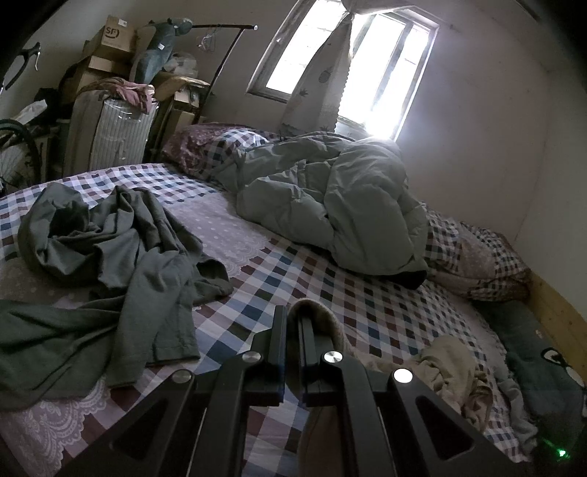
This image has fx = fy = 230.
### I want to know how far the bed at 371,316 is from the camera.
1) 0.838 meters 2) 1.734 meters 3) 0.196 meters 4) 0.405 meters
4)

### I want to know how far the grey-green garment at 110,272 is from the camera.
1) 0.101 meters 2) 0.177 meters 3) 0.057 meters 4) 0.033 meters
2)

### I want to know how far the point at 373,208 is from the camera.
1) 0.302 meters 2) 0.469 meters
2)

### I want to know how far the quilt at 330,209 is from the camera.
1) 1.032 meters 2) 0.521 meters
2)

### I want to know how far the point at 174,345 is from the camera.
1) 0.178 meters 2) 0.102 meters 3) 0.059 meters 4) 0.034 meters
1)

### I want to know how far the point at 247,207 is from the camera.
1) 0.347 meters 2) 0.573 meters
2)

